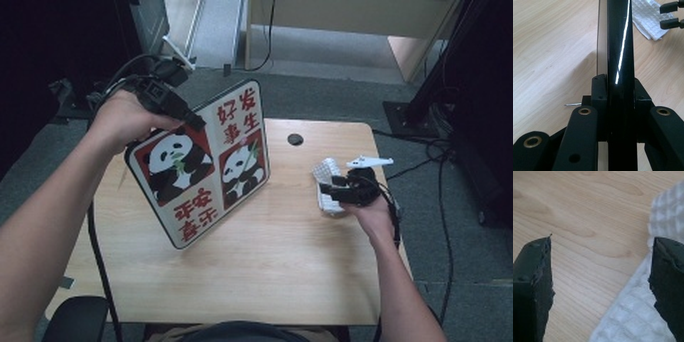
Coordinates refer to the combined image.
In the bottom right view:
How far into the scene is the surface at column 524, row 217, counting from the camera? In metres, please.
0.223
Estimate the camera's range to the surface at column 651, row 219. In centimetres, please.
18.8
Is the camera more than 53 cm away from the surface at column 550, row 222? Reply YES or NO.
NO.
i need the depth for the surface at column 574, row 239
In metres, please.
0.209
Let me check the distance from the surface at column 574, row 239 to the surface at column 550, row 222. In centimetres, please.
2.8
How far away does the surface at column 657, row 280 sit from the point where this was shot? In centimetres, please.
9.8
